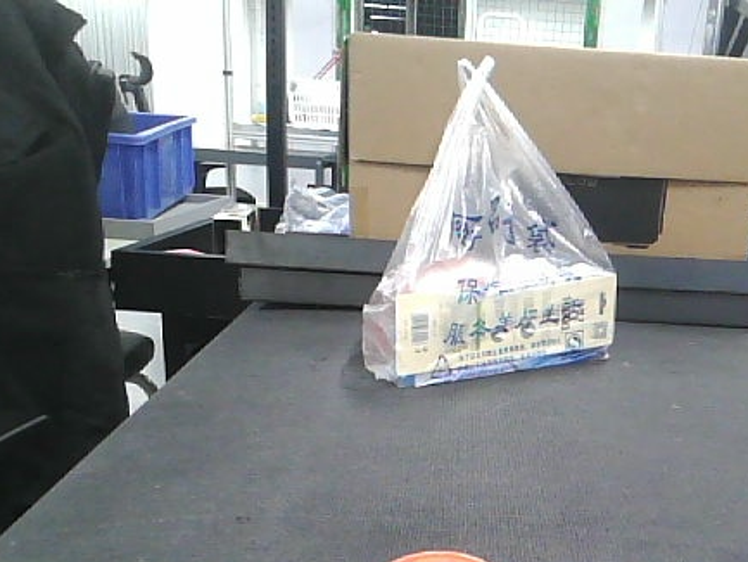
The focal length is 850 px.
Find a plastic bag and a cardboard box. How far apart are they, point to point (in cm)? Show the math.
Plastic bag: at (489, 279), depth: about 71.3 cm
Cardboard box: at (562, 104), depth: about 88.4 cm
Difference across the image: about 21.4 cm
Depth difference = 88.4 - 71.3 = 17.1 cm
Straight-line distance = sqrt(difference across the image^2 + depth difference^2) = sqrt(21.4^2 + 17.1^2) = 27.4 cm
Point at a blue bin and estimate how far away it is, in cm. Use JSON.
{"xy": [144, 168], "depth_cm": 139.2}
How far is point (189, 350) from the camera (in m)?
1.299
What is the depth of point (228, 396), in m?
0.666
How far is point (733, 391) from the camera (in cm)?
73.9
